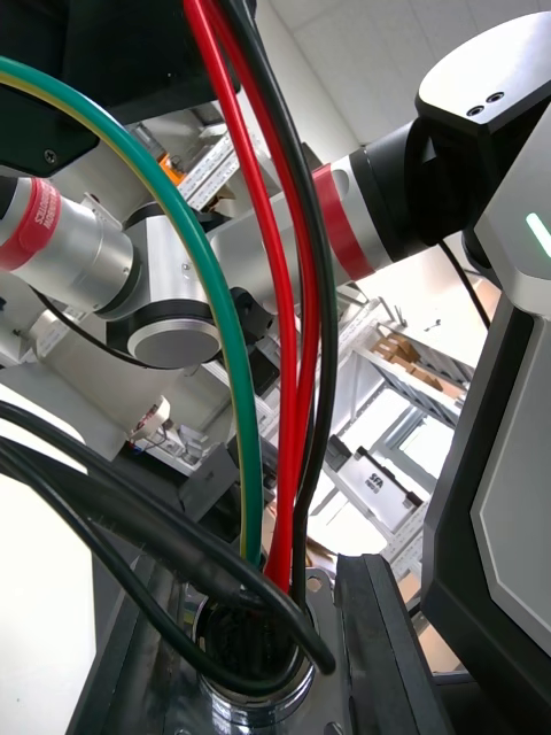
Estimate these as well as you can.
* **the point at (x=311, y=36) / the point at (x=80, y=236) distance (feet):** 9.9
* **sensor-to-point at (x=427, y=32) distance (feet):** 7.2
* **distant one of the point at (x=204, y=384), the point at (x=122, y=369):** point at (x=204, y=384)
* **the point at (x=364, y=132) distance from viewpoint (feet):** 10.3
